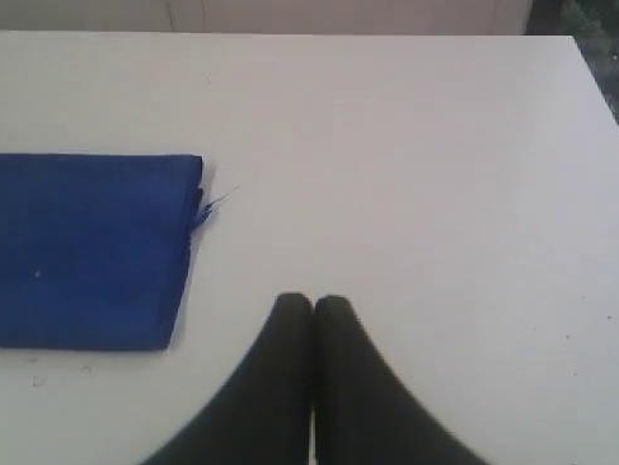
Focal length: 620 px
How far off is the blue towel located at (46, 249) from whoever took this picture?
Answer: Looks like 47.6 cm.
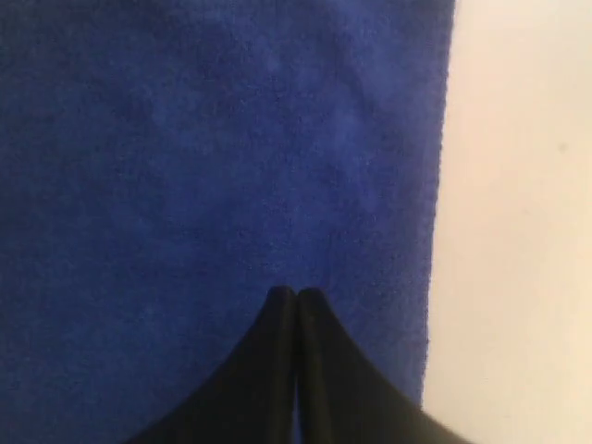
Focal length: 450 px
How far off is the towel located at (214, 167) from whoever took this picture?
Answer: Looks like 13.4 cm.
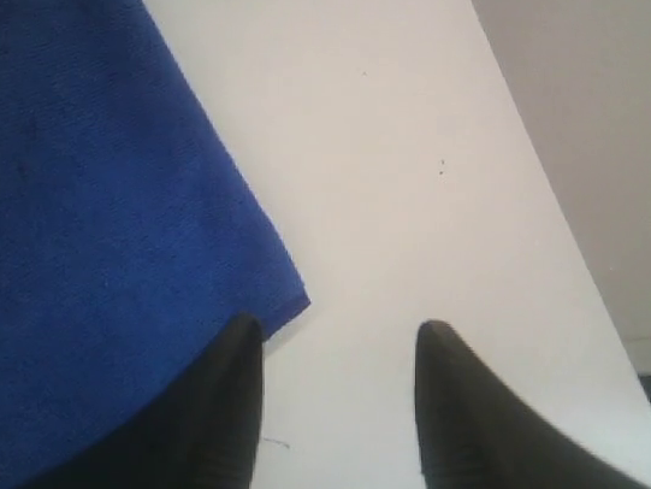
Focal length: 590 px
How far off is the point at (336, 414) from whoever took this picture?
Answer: Looks like 22.6 cm.
